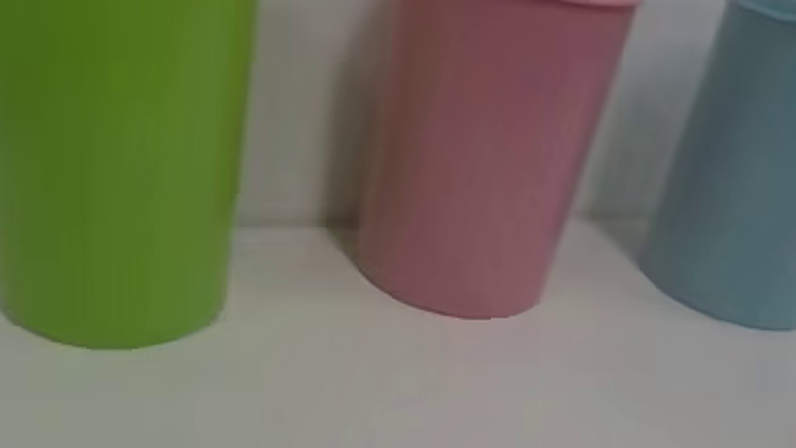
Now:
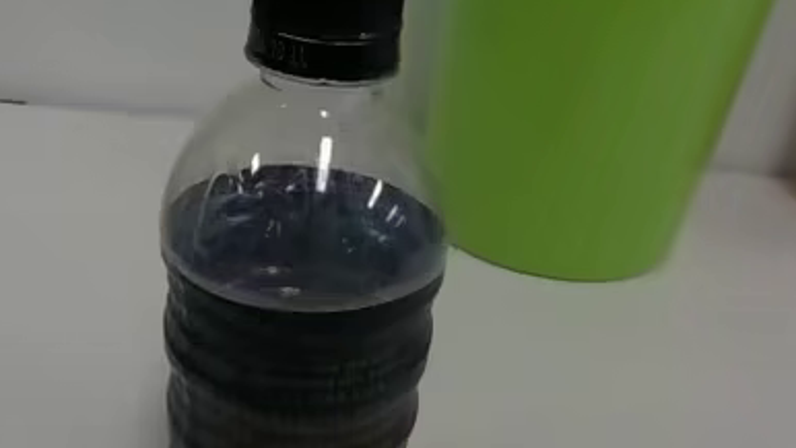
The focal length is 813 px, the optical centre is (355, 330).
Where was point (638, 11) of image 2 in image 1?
[118, 131]
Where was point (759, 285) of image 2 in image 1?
[291, 324]
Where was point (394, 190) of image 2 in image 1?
out of view
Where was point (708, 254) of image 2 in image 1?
[253, 303]
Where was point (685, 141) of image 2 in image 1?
[194, 223]
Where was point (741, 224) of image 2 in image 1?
[285, 271]
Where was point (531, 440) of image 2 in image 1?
out of view
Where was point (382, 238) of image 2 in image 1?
out of view
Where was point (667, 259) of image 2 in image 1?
[217, 313]
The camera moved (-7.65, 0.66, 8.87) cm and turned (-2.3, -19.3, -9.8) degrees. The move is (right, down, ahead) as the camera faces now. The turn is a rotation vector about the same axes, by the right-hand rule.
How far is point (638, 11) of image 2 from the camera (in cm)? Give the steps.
Same point in image 1: (118, 131)
Lens distortion: small
Corrected for the turn = (118, 131) rotated by (2.3, 19.3, 9.8) degrees = (435, 89)
Parallax in x = 435 − 638 = -203 px
Pixels from centre = 435 − 355 = 80 px
Depth = (focal length × move right − pixels from centre × move ahead) ÷ parallax = (813 × (-7.65) − 80 × 8.87) ÷ (-203) = (-6219.45 − 709.6) ÷ (-203) = -6929.05 ÷ (-203) = 34.1 cm
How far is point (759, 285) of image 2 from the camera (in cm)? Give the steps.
Same point in image 1: (291, 324)
Lens distortion: small
Corrected for the turn = (291, 324) rotated by (2.3, 19.3, 9.8) degrees = (573, 303)
Parallax in x = 573 − 759 = -186 px
Pixels from centre = 573 − 355 = 218 px
Depth = (focal length × move right − pixels from centre × move ahead) ÷ parallax = (813 × (-7.65) − 218 × 8.87) ÷ (-186) = (-6219.45 − 1933.66) ÷ (-186) = -8153.11 ÷ (-186) = 43.8 cm
